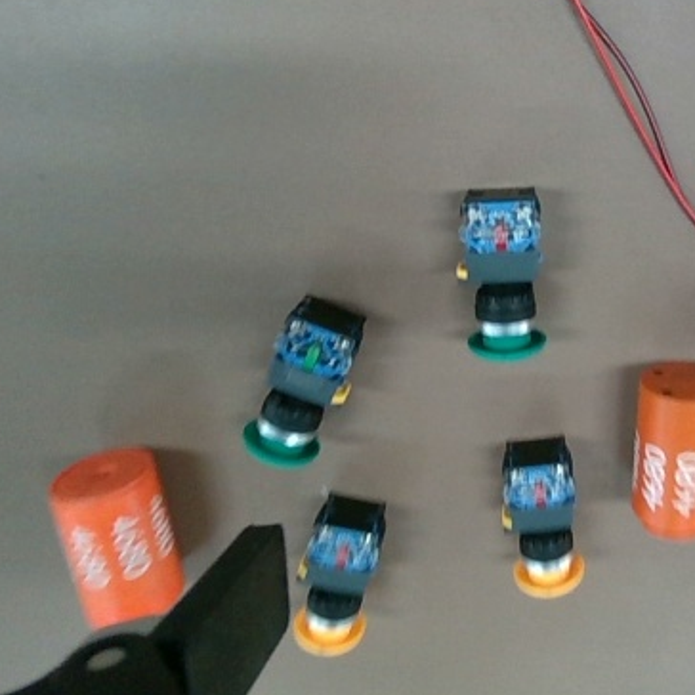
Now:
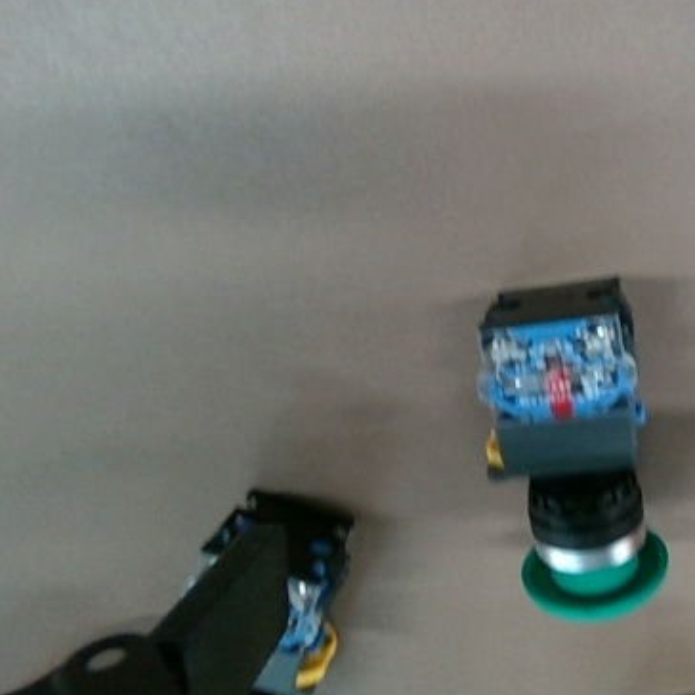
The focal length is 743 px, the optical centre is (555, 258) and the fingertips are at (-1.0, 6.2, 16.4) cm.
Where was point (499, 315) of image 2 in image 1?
[472, 197]
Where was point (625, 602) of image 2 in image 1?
[523, 354]
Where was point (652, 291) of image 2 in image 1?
[551, 196]
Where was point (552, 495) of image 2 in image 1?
[490, 294]
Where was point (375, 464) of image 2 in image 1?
[382, 285]
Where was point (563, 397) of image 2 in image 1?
[503, 241]
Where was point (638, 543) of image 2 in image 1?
[531, 327]
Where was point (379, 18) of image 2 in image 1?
[422, 35]
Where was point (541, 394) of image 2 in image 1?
[491, 238]
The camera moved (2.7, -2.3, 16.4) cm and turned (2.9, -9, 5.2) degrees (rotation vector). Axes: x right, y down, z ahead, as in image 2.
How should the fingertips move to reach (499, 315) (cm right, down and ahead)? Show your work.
In image 1: (472, 197)
Lens distortion: small
Without the rotation = (472, 197) rotated by (-2.9, 9, -5.2) degrees = (586, 237)
Shift in x = 586 − 499 = 87 px
Pixels from centre = 586 − 555 = 31 px
Depth = (focal length × move right − pixels from centre × move ahead) ÷ shift = (743 × 2.7 − 31 × 16.4) ÷ 87 = (2006.1 − 508.4) ÷ 87 = 1497.7 ÷ 87 = 17.2 cm
Right of the camera = (x − centre x) × depth ÷ focal length = (499 − 555) × 17.2 ÷ 743 = -1.3 cm
Down from the camera = (y − centre y) × depth ÷ focal length = (315 − 258) × 17.2 ÷ 743 = 1.3 cm
Offset = (right, down, depth) − fingertips = (-1.3, 1.3, 17.2) − (-1.0, 6.2, 16.4) = (-0.3, -4.9, 0.8) cm
Between the fingers? no
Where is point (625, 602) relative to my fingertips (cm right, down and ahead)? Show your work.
In image 1: (523, 354)
Lens distortion: small
Without the rotation = (523, 354) rotated by (-2.9, 9, -5.2) degrees = (651, 391)
Shift in y = 391 − 602 = -211 px
Pixels from centre = 391 − 258 = 133 px
Depth = (focal length × move down − pixels from centre × move ahead) ÷ shift = (743 × (-2.3) − 133 × 16.4) ÷ (-211) = (-1708.9 − 2181.2) ÷ (-211) = -3890.1 ÷ (-211) = 18.4 cm
Right of the camera = (x − centre x) × depth ÷ focal length = (625 − 555) × 18.4 ÷ 743 = 1.7 cm
Down from the camera = (y − centre y) × depth ÷ focal length = (602 − 258) × 18.4 ÷ 743 = 8.5 cm
Offset = (right, down, depth) − fingertips = (1.7, 8.5, 18.4) − (-1.0, 6.2, 16.4) = (2.7, 2.3, 2.0) cm
Between the fingers? no
